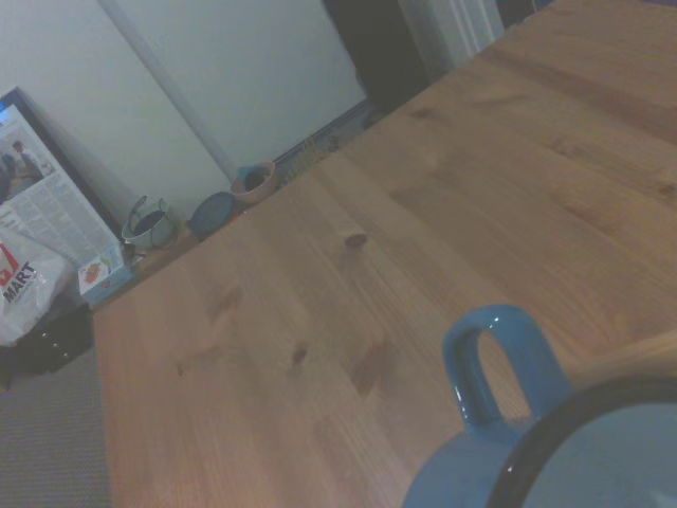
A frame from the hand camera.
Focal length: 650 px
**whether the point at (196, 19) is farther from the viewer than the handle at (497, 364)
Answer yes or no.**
Yes.

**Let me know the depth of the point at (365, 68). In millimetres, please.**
Around 2114 millimetres.

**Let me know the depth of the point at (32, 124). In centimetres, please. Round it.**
Roughly 199 centimetres from the viewpoint.

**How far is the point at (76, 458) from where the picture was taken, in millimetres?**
I'd say 1765 millimetres.

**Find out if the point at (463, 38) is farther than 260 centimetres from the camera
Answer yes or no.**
No.

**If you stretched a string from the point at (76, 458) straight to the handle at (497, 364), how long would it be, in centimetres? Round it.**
Around 160 centimetres, point to point.

